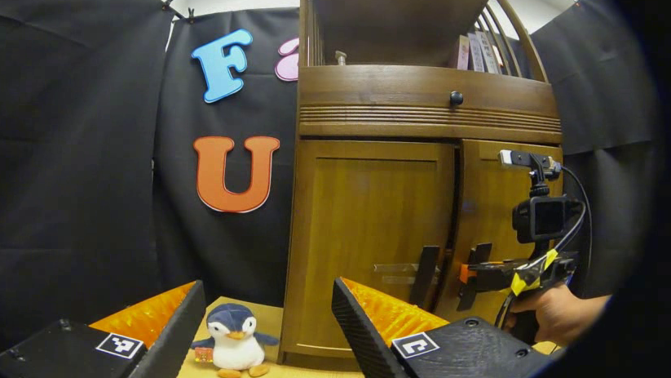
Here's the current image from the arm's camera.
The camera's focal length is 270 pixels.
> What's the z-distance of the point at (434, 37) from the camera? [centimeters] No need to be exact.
72 cm
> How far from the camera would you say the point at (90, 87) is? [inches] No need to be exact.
18 in
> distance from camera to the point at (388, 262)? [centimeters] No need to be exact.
43 cm
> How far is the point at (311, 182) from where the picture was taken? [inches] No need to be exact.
17 in
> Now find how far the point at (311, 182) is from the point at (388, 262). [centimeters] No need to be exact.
20 cm
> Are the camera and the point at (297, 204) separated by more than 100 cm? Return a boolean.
false
